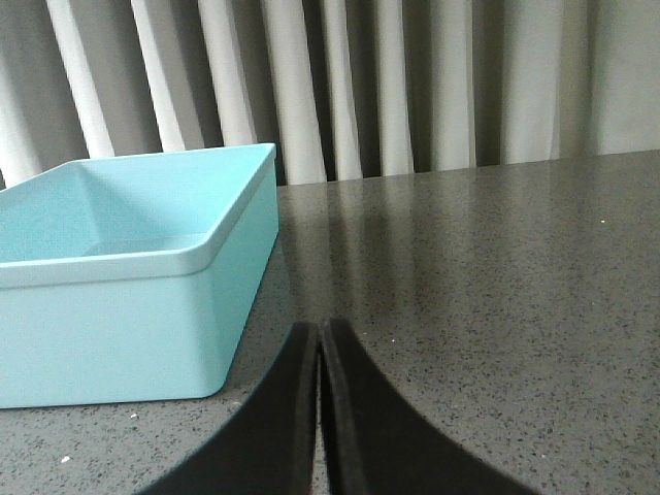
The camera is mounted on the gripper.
3D dist pixel (361, 64) to pixel (216, 168): 30 centimeters
viewer distance to pixel (386, 319): 39 centimeters
pixel (603, 292) minus pixel (541, 349) depth: 6 centimeters
